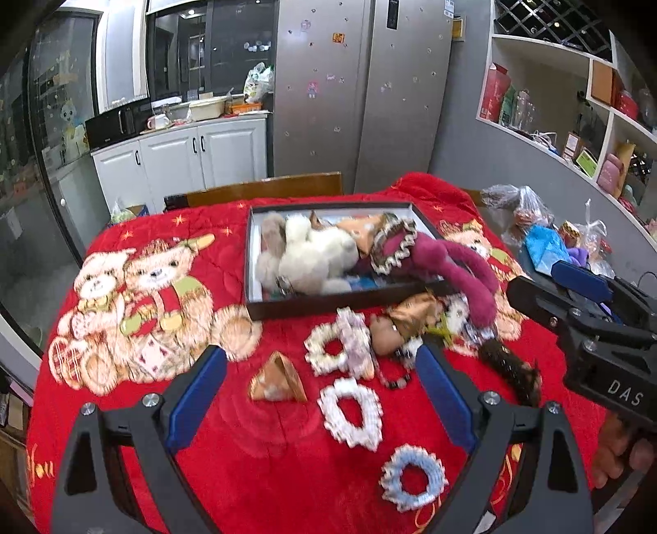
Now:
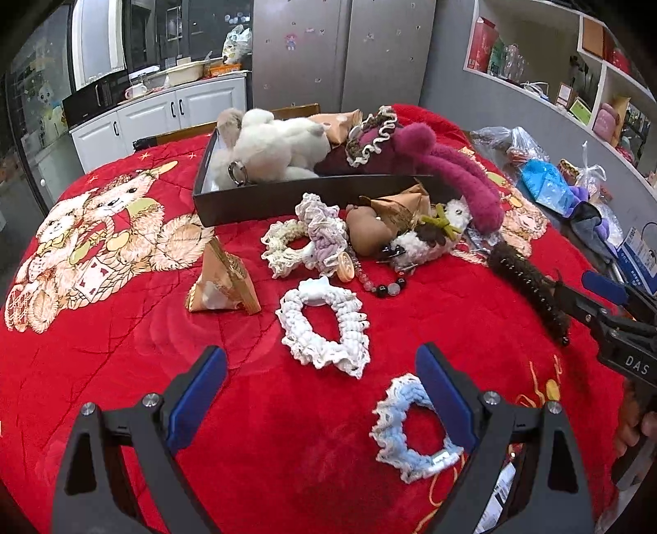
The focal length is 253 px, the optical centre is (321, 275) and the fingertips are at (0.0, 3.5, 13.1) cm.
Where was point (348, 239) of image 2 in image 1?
[370, 343]
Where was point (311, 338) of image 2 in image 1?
[344, 424]
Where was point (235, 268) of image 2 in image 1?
[291, 375]
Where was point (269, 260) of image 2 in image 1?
[312, 362]
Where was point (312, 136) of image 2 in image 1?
[345, 251]
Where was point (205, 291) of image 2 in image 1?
[267, 389]
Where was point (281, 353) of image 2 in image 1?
[322, 433]
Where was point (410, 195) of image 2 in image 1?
[421, 305]
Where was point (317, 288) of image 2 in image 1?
[347, 387]
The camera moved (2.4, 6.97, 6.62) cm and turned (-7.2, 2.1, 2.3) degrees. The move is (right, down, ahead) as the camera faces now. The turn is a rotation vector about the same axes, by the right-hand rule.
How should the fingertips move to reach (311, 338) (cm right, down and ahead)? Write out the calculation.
In image 1: (344, 424)
Lens distortion: too large to triangulate
Depth ≈ 14.0 cm
Right of the camera = (x − centre x) × depth / focal length = (311 − 321) × 14.0 / 253 = -0.6 cm
Down from the camera = (y − centre y) × depth / focal length = (338 − 275) × 14.0 / 253 = 3.5 cm
Offset = (right, down, depth) − fingertips = (-0.6, 3.5, 14.0) − (0.0, 3.5, 13.1) = (-0.6, 0.0, 0.9) cm
Between the fingers? maybe
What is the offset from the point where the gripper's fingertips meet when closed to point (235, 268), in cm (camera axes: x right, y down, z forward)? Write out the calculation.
In image 1: (291, 375)
Lens distortion: too large to triangulate
Depth ≈ 16.1 cm
Right of the camera ≈ -5.7 cm
Down from the camera ≈ -0.4 cm
Offset = (right, down, depth) − fingertips = (-5.7, -0.4, 16.1) − (0.0, 3.5, 13.1) = (-5.7, -3.9, 3.0) cm
Between the fingers? no
